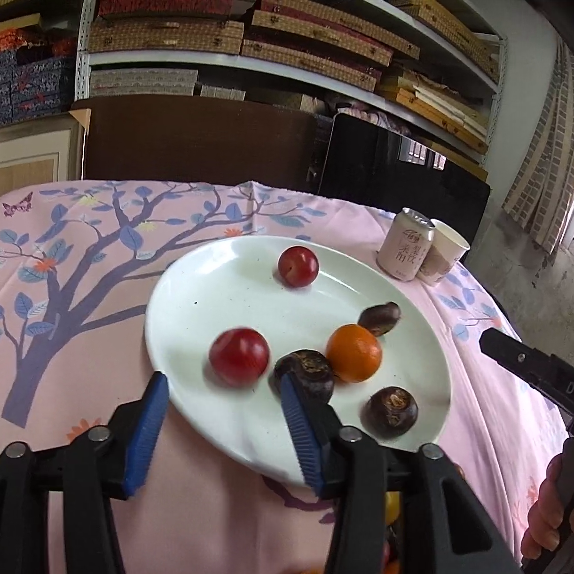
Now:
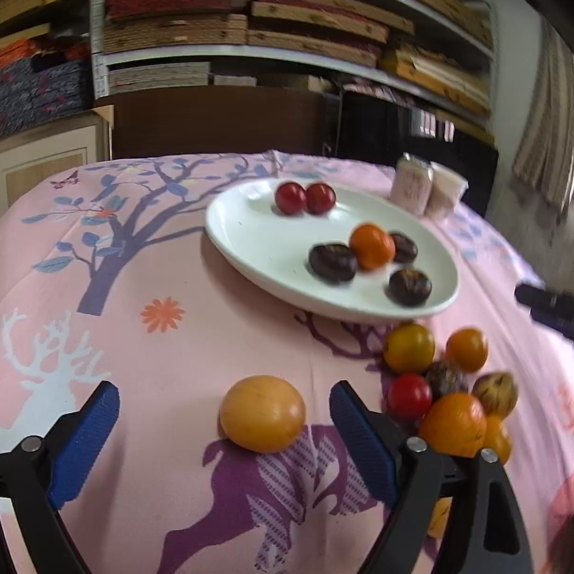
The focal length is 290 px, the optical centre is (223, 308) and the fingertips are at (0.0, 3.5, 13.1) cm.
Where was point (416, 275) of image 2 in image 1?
[402, 403]
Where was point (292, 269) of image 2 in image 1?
[251, 387]
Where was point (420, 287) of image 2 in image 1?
[404, 420]
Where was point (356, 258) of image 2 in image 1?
[332, 375]
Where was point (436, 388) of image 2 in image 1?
[394, 546]
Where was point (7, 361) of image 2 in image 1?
out of view
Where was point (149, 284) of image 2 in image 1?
[78, 394]
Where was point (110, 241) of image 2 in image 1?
[43, 312]
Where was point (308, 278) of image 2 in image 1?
[270, 404]
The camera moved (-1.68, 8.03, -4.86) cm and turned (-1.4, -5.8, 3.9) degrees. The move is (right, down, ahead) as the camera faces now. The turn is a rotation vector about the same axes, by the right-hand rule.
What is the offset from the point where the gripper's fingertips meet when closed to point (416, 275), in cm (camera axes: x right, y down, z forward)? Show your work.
In image 1: (402, 403)
Lens distortion: too large to triangulate
Estimated depth ≈ 20.3 cm
Right of the camera ≈ 16.2 cm
Down from the camera ≈ -2.7 cm
From the fingertips = (right, down, depth) - fingertips = (16.2, -2.7, 20.3) - (0.0, 3.5, 13.1) = (16.2, -6.2, 7.2) cm
Would closing now pinch that exact spot? no
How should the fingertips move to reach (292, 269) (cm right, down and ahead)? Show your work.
In image 1: (251, 387)
Lens distortion: small
With the camera's turn undone = (251, 387) rotated by (1.4, 5.8, -3.9) degrees = (286, 378)
Parallax in y = 378 - 269 = 109 px
Pixels from centre = 378 - 308 = 70 px
Depth = (focal length * move down - pixels from centre * move ahead) / parallax = (290 * 8.03 - 70 * (-4.86)) / 109 = (2328.7 - (-340.2)) / 109 = 2668.9 / 109 = 24.5 cm
Right of the camera = (x - centre x) * depth / focal length = (292 - 223) * 24.5 / 290 = 5.8 cm
Down from the camera = (y - centre y) * depth / focal length = (269 - 308) * 24.5 / 290 = -3.3 cm
From the fingertips = (right, down, depth) - fingertips = (5.8, -3.3, 24.5) - (0.0, 3.5, 13.1) = (5.8, -6.8, 11.4) cm
Would closing now pinch that exact spot? no
